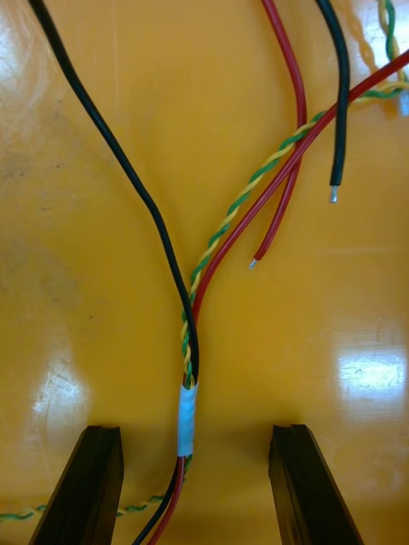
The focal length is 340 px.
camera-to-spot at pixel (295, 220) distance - 8.2 cm
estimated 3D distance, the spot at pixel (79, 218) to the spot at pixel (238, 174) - 3.9 cm
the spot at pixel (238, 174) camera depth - 7.8 cm
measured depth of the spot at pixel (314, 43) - 7.0 cm
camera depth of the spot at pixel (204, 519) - 11.4 cm
